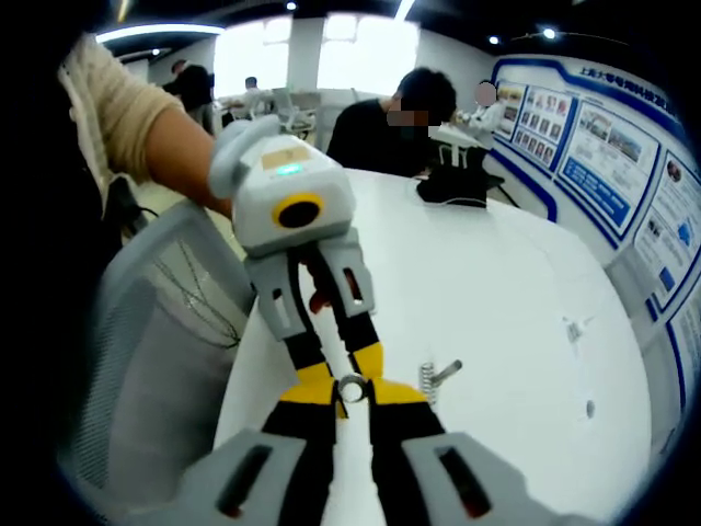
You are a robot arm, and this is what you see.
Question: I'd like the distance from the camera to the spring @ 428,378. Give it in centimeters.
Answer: about 24.9 centimeters

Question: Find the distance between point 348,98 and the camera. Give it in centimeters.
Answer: about 327.3 centimeters

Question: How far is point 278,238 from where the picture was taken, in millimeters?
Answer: about 135 millimeters

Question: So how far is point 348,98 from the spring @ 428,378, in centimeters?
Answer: about 442.0 centimeters

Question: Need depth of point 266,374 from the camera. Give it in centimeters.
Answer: about 23.2 centimeters

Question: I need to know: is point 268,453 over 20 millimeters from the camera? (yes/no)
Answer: yes

